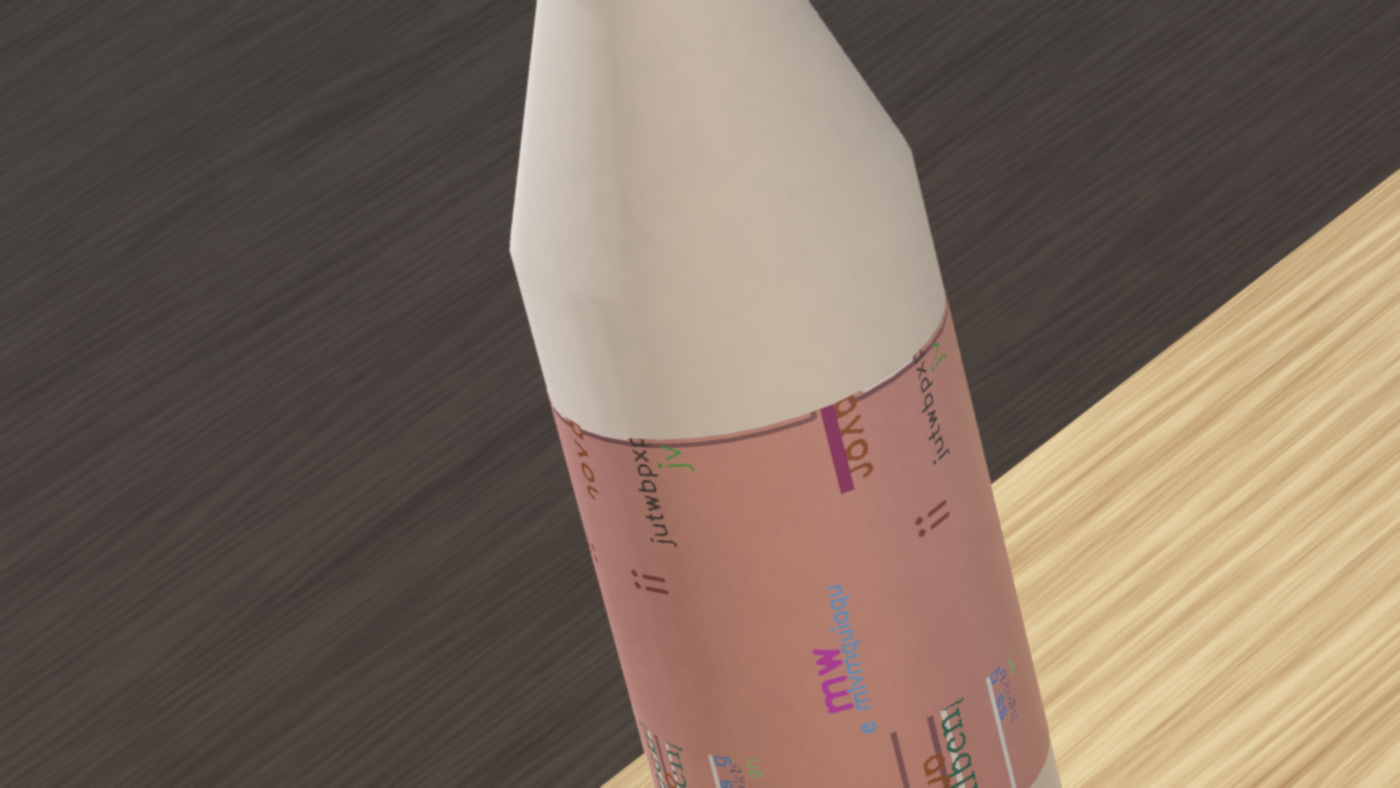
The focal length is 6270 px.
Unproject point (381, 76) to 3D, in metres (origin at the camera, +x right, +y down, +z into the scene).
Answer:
(-0.198, -0.197, 3.898)

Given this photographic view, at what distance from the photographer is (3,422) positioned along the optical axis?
11.692ft

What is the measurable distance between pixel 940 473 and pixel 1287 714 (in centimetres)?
13.2

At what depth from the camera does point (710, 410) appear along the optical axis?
2.927 feet

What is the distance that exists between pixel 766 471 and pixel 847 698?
39 millimetres

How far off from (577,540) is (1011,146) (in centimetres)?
45.6

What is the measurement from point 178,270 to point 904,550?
110.80 inches

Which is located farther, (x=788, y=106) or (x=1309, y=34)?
(x=1309, y=34)

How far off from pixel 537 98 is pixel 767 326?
47mm

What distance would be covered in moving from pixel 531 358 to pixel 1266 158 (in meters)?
0.424

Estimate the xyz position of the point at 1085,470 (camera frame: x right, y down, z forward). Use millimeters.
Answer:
(68, 14, 1113)

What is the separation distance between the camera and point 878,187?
89.4 cm

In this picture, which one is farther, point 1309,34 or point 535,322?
point 1309,34

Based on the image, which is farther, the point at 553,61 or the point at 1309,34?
the point at 1309,34

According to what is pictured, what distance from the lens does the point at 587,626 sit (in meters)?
3.175

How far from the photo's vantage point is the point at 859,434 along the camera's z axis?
2.946ft

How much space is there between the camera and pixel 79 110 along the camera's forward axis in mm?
3964

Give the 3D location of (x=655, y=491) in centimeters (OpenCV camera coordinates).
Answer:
(-0.6, 1.4, 90.2)

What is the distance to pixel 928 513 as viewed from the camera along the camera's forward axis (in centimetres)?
90.9

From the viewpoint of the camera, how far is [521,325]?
3.519m

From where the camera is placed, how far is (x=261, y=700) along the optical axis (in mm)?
3185
